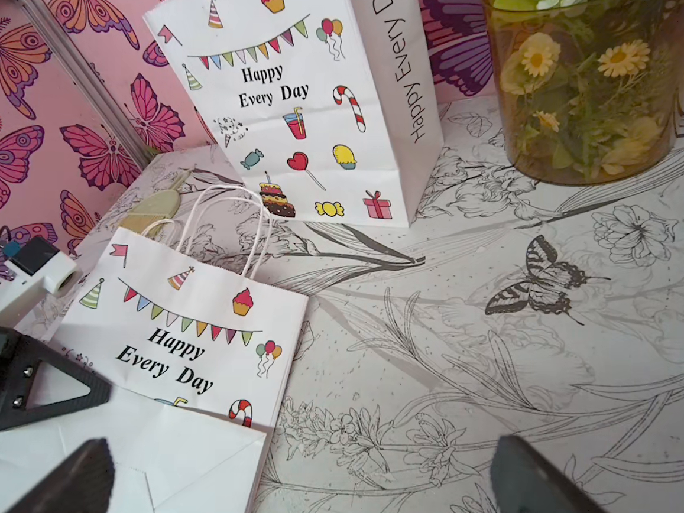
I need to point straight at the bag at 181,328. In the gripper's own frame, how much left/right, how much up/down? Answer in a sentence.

To center the bag at 181,328 on the tool axis, the gripper moves 4.5 in to the left and 6.0 in down.

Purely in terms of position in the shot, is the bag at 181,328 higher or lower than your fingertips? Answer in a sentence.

The bag at 181,328 is higher in the shot.

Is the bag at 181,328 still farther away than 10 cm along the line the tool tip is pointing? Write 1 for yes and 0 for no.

1

